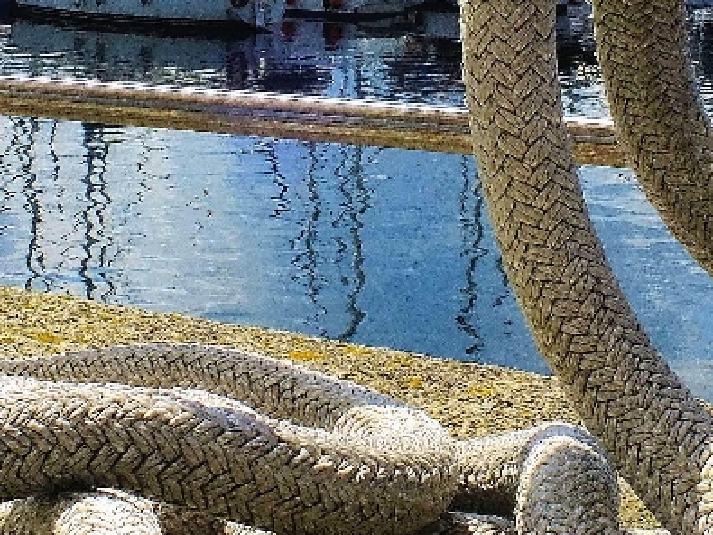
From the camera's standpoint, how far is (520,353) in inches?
264

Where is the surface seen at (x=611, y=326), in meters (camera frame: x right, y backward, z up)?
(0.24, -1.70, -0.05)

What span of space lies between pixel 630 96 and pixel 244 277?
7.38 m

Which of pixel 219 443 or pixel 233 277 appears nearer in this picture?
pixel 219 443

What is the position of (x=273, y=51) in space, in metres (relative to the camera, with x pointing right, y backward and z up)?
(-1.29, -27.69, 3.36)

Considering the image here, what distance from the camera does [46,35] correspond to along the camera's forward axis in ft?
96.2

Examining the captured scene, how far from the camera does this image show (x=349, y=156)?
46.4 feet

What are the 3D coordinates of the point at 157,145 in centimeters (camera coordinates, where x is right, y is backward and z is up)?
(-162, -1451, 99)

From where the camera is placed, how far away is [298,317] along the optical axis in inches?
321

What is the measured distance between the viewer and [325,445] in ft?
5.67

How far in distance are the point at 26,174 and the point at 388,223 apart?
2653mm

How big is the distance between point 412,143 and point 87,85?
555 millimetres

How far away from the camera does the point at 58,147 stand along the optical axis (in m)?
13.4

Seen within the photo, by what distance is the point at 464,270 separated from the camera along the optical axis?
30.5 feet

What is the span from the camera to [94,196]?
11.5 metres

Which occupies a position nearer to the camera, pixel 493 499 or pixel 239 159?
pixel 493 499

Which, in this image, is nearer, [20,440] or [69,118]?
[20,440]

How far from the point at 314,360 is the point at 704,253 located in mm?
1102

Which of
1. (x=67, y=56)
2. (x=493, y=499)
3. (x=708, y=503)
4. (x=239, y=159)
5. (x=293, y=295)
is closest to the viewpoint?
(x=708, y=503)

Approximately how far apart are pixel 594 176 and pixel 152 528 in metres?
12.6

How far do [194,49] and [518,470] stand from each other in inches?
1033

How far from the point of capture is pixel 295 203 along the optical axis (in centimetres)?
1221

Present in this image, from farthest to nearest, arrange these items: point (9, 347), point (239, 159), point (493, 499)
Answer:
point (239, 159), point (9, 347), point (493, 499)
